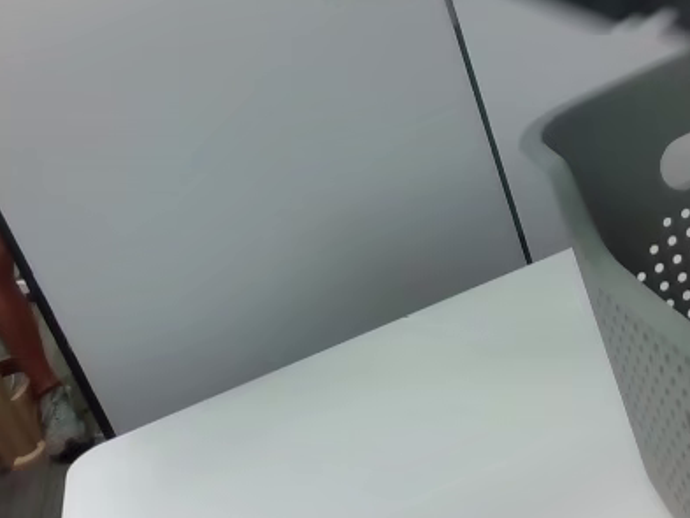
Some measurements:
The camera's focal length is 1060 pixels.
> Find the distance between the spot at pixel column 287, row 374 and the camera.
792mm
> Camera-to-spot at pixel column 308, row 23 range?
818mm
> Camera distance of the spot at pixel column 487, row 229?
896mm
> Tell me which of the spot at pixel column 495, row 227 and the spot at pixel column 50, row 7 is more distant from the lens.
the spot at pixel column 495, row 227
